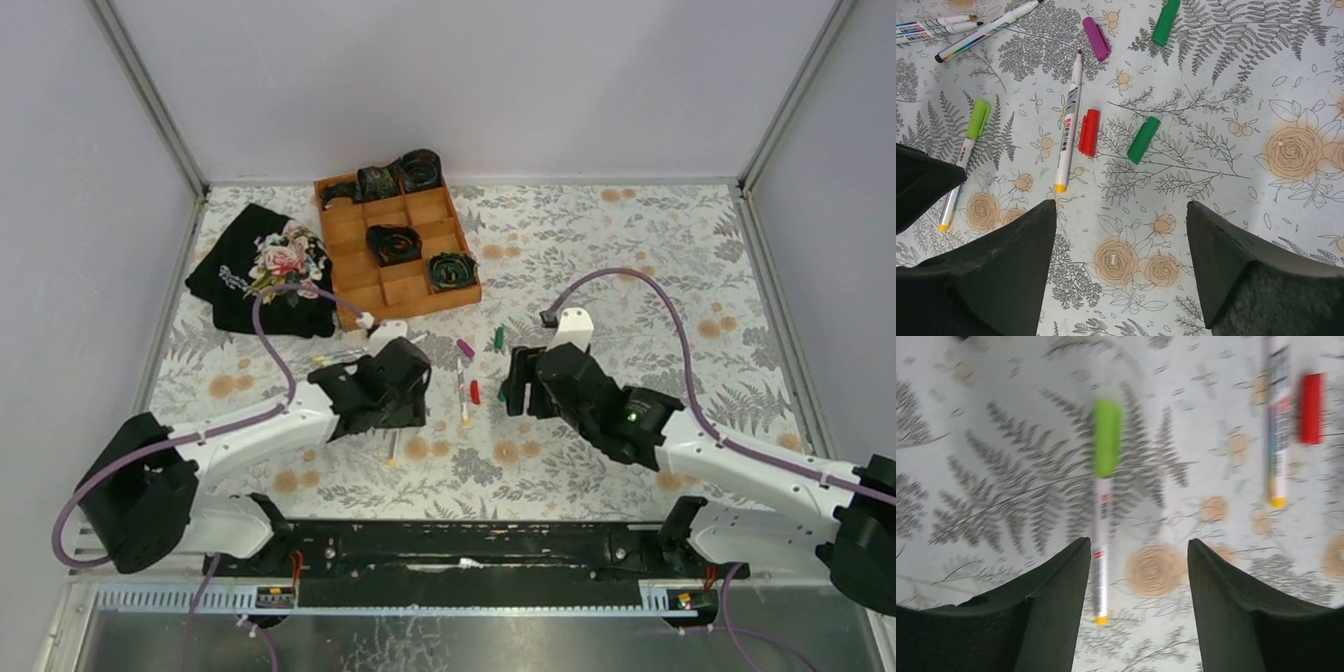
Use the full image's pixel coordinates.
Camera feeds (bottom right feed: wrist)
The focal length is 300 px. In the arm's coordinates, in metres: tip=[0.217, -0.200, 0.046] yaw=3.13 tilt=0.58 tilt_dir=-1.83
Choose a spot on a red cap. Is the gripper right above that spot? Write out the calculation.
Red cap: at (1311, 407)
Going straight down, the gripper lands at: (1129, 516)
Offset right in the image ≈ 0.107 m
Offset up in the image ≈ 0.065 m
Image right, in the arm's axes = (cos(yaw), sin(yaw)) = (cos(3.13), sin(3.13)) = (-1.000, 0.012)
Image up, in the arm's axes = (-sin(yaw), cos(yaw)) = (-0.012, -1.000)
Move = offset right × image right + offset up × image up = 0.107 × (-1.000, 0.012) + 0.065 × (-0.012, -1.000) = (-0.108, -0.064) m
New position = tip + move = (0.217, -0.200) + (-0.108, -0.064) = (0.109, -0.264) m
Distance to move = √((-0.108)² + (-0.064)²) = 0.126 m
Lined up (within 0.02 m)? 0.126 ≥ 0.02, so no
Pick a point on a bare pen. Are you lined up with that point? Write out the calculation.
Bare pen: at (1277, 440)
Going straight down, the gripper lands at: (1129, 516)
Offset right in the image ≈ 0.093 m
Offset up in the image ≈ 0.046 m
Image right, in the arm's axes = (cos(yaw), sin(yaw)) = (cos(3.13), sin(3.13)) = (-1.000, 0.012)
Image up, in the arm's axes = (-sin(yaw), cos(yaw)) = (-0.012, -1.000)
Move = offset right × image right + offset up × image up = 0.093 × (-1.000, 0.012) + 0.046 × (-0.012, -1.000) = (-0.094, -0.045) m
New position = tip + move = (0.217, -0.200) + (-0.094, -0.045) = (0.123, -0.245) m
Distance to move = √((-0.094)² + (-0.045)²) = 0.104 m
Lined up (within 0.02 m)? 0.104 ≥ 0.02, so no
